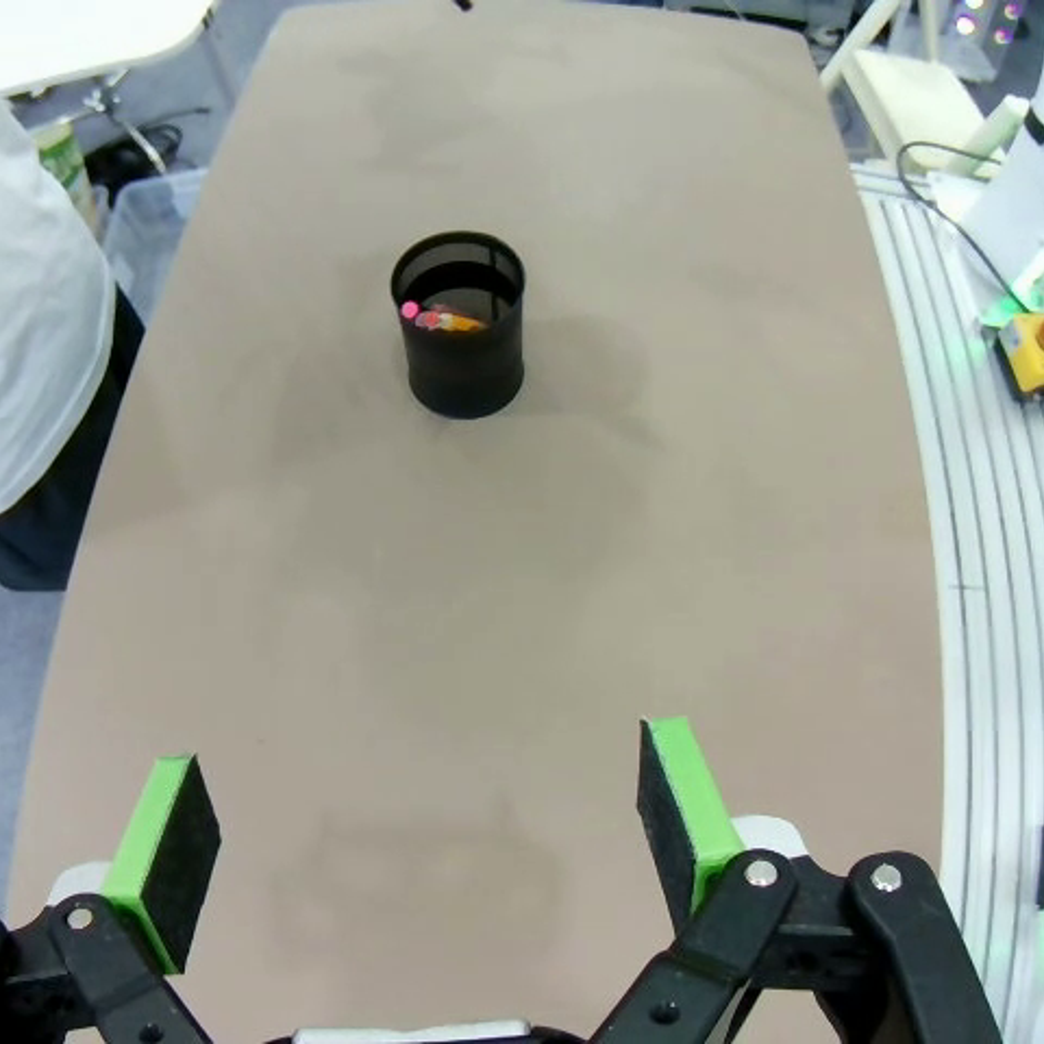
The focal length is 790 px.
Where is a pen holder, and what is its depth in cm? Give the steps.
Position in the image: (460, 281)
Endpoints: (457, 231), (457, 416)
Span in pixels = 416 - 231 = 185 px
Real span: about 12.4 cm
Depth = focal length * real span / span in pixels = 790 * 12.4 / 185 = 53.0 cm
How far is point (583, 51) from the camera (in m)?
0.689
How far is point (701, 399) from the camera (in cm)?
52.7
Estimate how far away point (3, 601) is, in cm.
158.1
